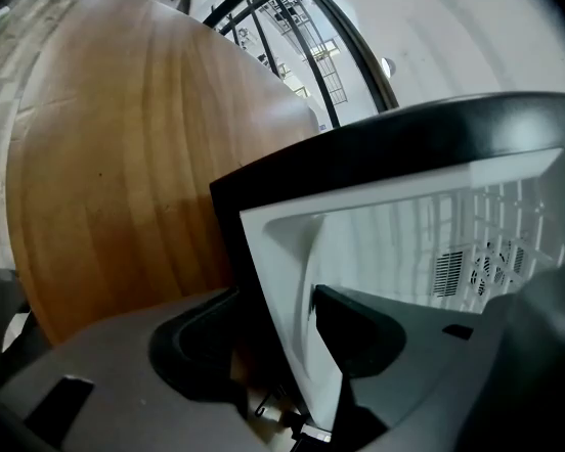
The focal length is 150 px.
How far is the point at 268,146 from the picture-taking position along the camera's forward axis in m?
0.18

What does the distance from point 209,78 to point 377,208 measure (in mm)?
261

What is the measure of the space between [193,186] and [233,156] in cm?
5.2

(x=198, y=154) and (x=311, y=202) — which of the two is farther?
(x=198, y=154)

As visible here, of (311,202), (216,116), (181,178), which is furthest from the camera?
(216,116)

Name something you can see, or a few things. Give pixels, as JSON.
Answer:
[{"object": "wooden table", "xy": [123, 156]}]

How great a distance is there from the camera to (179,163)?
0.286ft

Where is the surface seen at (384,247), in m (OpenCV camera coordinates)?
(0.156, 0.036, 0.214)

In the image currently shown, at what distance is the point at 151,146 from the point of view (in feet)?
0.23

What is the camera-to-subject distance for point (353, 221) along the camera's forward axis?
0.23 meters

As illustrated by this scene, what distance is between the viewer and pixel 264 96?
18.3 centimetres

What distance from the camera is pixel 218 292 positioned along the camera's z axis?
7.6cm

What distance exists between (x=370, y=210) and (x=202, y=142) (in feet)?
0.74

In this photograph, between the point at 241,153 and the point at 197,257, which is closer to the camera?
the point at 197,257

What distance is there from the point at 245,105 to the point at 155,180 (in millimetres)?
137

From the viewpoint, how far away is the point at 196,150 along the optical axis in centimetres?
9.7

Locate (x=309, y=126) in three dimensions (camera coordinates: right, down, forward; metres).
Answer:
(0.071, -0.256, 0.349)

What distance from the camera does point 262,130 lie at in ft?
0.56
